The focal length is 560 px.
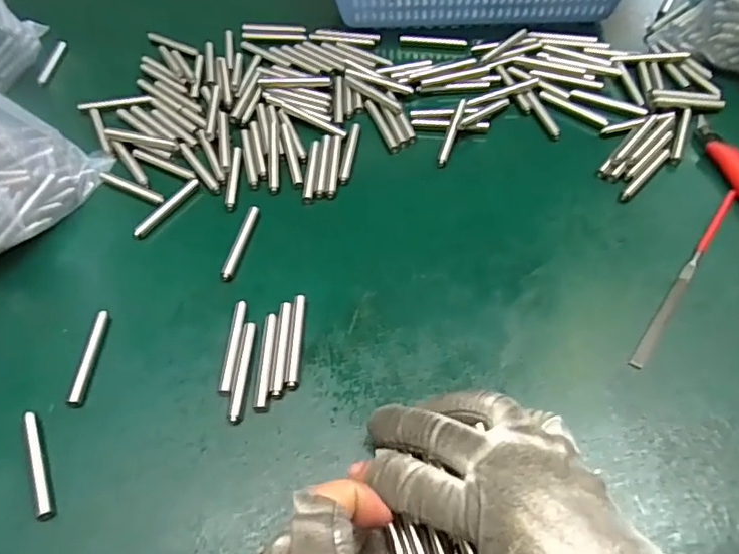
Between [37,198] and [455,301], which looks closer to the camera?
[455,301]

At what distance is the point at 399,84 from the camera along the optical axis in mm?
451

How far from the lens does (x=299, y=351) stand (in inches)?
12.55

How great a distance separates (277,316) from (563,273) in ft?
0.576

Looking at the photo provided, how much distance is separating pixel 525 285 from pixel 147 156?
0.286 meters

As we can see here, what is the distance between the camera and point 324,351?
1.056ft

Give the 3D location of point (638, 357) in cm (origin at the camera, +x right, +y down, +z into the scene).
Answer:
(14.9, 4.5, 30.9)

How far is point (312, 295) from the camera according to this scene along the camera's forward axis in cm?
34.3

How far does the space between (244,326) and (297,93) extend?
0.709 ft

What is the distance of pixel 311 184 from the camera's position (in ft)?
1.298

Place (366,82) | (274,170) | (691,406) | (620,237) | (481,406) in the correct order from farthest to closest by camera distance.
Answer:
1. (366,82)
2. (274,170)
3. (620,237)
4. (691,406)
5. (481,406)

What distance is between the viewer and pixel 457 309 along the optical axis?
13.18 inches

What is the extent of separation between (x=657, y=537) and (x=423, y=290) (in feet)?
0.567

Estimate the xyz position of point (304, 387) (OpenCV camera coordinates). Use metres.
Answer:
(-0.035, 0.061, 0.309)

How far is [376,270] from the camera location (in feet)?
1.161

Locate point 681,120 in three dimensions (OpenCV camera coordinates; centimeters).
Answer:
(23.1, -11.6, 41.3)

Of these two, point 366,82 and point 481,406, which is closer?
point 481,406

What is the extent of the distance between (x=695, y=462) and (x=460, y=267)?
162 millimetres

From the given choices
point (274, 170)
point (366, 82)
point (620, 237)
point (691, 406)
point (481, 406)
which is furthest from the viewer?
point (366, 82)

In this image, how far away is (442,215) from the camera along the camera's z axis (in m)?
0.380

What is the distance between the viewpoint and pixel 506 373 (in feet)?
1.012

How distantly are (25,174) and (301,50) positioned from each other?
0.795 feet

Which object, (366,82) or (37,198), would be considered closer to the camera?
(37,198)
